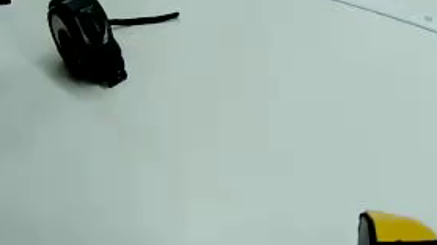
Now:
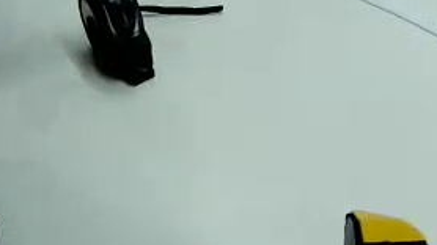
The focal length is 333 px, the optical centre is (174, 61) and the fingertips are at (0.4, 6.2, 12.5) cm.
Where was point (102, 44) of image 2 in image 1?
[75, 54]
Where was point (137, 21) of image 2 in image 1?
[106, 28]
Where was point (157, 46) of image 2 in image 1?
[126, 52]
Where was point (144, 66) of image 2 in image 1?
[118, 68]
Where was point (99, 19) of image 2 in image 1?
[72, 30]
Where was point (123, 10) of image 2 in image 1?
[94, 18]
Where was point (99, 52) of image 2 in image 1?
[72, 62]
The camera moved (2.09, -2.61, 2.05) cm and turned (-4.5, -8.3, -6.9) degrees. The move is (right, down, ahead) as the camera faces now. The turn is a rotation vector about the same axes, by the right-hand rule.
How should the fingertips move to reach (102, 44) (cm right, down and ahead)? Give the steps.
Same point in image 1: (75, 54)
Lens distortion: small
With the camera's turn undone = (75, 54) rotated by (4.5, 8.3, 6.9) degrees = (128, 20)
Disparity in x = 128 − 102 = 26 px
Pixels from centre = 128 − 174 = -46 px
Depth = (focal length × move right − pixels from centre × move ahead) ÷ disparity = (333 × 2.09 − (-46) × 2.05) ÷ 26 = (695.97 − (-94.3)) ÷ 26 = 790.27 ÷ 26 = 30.4 cm
Right of the camera = (x − centre x) × depth ÷ focal length = (102 − 174) × 30.4 ÷ 333 = -6.6 cm
Down from the camera = (y − centre y) × depth ÷ focal length = (44 − 61) × 30.4 ÷ 333 = -1.6 cm
From the fingertips = (right, down, depth) − fingertips = (-6.6, -1.6, 30.4) − (0.4, 6.2, 12.5) = (-7.0, -7.8, 17.9) cm
Between the fingers? no
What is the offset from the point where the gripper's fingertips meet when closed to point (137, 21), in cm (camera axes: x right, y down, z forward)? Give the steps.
Same point in image 1: (106, 28)
Lens distortion: small
With the camera's turn undone = (106, 28) rotated by (4.5, 8.3, 6.9) degrees = (161, -3)
Disparity in x = 161 − 137 = 24 px
Pixels from centre = 161 − 174 = -13 px
Depth = (focal length × move right − pixels from centre × move ahead) ÷ disparity = (333 × 2.09 − (-13) × 2.05) ÷ 24 = (695.97 − (-26.65)) ÷ 24 = 722.62 ÷ 24 = 30.1 cm
Right of the camera = (x − centre x) × depth ÷ focal length = (137 − 174) × 30.1 ÷ 333 = -3.3 cm
Down from the camera = (y − centre y) × depth ÷ focal length = (21 − 61) × 30.1 ÷ 333 = -3.6 cm
From the fingertips = (right, down, depth) − fingertips = (-3.3, -3.6, 30.1) − (0.4, 6.2, 12.5) = (-3.7, -9.8, 17.6) cm
Between the fingers? no
